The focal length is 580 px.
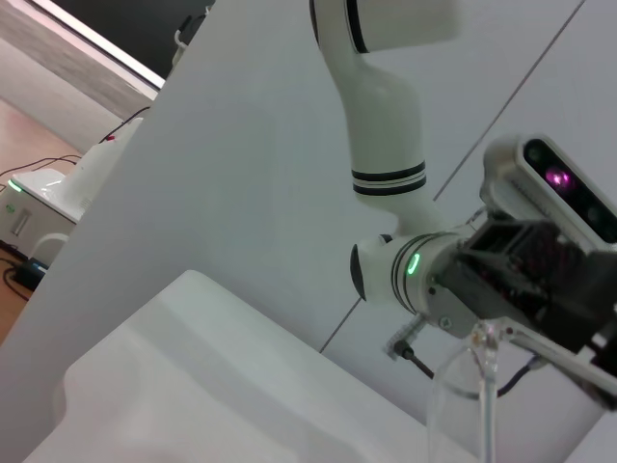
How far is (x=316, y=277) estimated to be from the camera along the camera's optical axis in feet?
2.617

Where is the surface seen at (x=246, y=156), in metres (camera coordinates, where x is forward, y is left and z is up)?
(0.776, 0.091, 0.102)

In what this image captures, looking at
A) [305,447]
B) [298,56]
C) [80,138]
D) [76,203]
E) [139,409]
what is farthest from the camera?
[80,138]

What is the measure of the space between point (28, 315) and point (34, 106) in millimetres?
2531

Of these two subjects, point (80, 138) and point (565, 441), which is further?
point (80, 138)

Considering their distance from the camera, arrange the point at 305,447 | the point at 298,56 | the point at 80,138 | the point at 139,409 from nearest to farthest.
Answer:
the point at 139,409, the point at 305,447, the point at 298,56, the point at 80,138

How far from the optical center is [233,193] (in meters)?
0.785

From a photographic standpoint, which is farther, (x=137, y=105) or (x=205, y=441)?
(x=137, y=105)

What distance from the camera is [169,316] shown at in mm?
610

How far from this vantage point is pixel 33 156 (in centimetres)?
256.9

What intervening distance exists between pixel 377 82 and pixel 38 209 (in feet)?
4.919

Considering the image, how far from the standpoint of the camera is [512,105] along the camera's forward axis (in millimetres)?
751

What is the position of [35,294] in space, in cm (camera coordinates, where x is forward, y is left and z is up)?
(81.9, 38.9, -8.5)

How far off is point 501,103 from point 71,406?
60.6 cm

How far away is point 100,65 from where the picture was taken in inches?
136.69

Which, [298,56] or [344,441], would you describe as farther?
[298,56]

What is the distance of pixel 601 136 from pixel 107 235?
0.663 m

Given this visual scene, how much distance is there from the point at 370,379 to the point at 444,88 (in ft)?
1.330

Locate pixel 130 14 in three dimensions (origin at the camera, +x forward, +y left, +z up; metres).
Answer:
(3.514, 1.099, 1.304)

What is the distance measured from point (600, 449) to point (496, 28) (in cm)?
55.6

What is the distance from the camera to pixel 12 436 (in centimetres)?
85.1

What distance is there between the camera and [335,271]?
796 millimetres

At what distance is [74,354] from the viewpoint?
32.68 inches
